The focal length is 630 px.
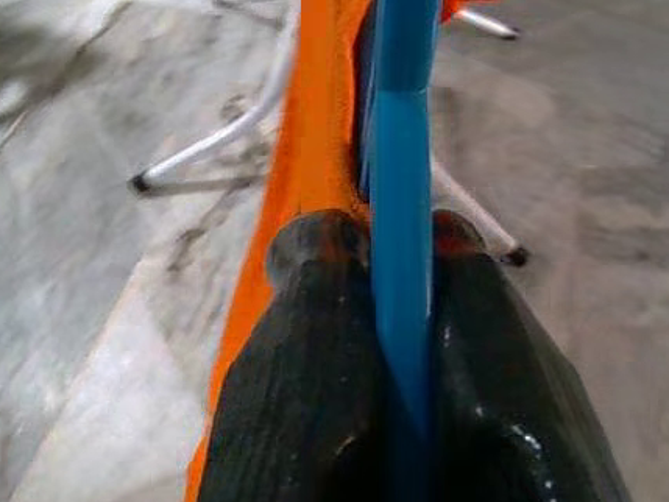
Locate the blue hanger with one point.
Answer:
(406,67)

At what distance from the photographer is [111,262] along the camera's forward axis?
904 mm

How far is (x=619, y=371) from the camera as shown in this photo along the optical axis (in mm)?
850

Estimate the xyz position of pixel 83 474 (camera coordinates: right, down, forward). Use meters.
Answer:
(-0.289, 0.257, 0.747)

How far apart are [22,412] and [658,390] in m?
0.811

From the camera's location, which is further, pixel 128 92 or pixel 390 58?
pixel 128 92

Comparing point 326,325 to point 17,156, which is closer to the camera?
point 326,325

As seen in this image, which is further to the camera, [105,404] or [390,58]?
[105,404]

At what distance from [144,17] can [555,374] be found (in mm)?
1302

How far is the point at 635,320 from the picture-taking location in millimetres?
894

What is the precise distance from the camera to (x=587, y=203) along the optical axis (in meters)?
1.007

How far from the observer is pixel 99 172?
992 mm

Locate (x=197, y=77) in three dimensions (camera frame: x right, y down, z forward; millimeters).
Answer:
(-245, -310, 1128)

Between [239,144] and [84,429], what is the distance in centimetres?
49.4

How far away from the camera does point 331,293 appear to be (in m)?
0.068

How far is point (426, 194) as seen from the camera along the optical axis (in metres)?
0.073

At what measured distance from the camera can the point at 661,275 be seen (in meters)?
0.939

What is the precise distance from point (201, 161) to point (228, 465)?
0.994 metres
